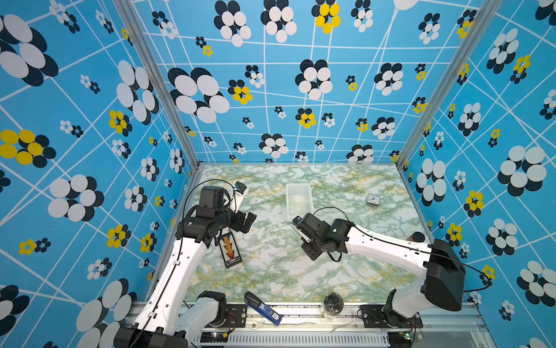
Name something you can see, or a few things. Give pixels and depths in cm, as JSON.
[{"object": "small silver square object", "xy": [373, 199], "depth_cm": 104.2}]
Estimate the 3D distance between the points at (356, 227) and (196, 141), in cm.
94.7
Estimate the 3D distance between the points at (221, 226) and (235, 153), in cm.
68.3
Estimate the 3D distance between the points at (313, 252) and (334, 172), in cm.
58.3
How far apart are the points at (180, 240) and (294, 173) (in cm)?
78.3
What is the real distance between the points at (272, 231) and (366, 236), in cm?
51.5
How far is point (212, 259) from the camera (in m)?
0.89
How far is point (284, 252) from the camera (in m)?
0.91
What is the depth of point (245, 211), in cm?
102.9
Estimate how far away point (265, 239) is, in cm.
93.9
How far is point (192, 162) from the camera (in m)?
1.23
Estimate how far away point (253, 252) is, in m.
0.90
